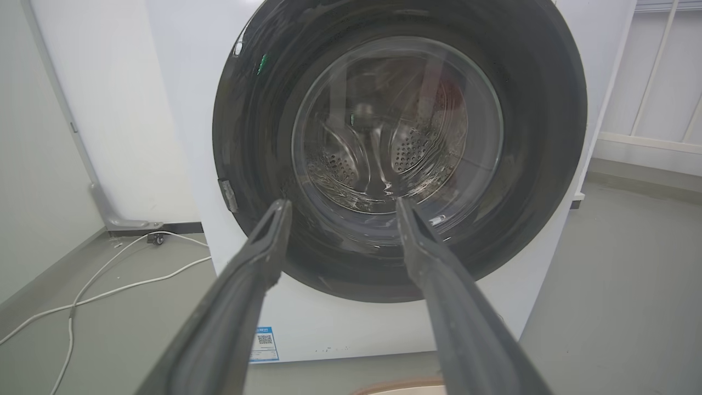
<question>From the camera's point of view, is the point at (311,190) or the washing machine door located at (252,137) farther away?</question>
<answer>The point at (311,190).</answer>
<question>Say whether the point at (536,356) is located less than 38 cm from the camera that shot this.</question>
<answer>Nope.</answer>
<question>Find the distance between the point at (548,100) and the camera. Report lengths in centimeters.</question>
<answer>Roughly 33.4 cm.</answer>
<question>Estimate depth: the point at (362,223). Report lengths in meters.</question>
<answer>Roughly 0.469 m.</answer>
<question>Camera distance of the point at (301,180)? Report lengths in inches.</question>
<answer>Roughly 16.1 in.</answer>
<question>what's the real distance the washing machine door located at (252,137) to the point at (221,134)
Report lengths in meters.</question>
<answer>Roughly 0.037 m.</answer>
